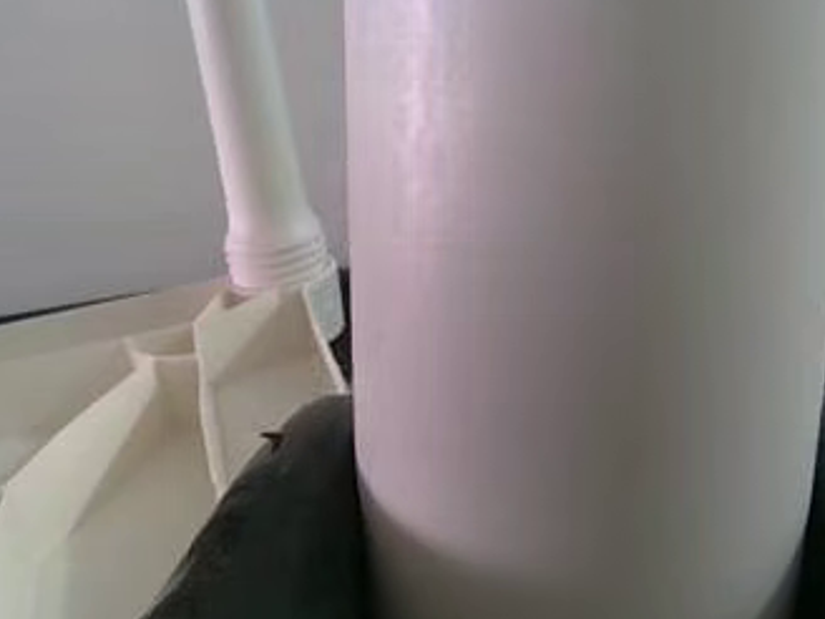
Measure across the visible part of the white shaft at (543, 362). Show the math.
True span ≈ 3.3 cm
Opposite edges: (355, 362), (823, 362)
Span in pixels = 823 − 355 = 468 px
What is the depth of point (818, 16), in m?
0.063
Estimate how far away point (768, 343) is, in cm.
6.5
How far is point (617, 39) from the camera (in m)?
0.059
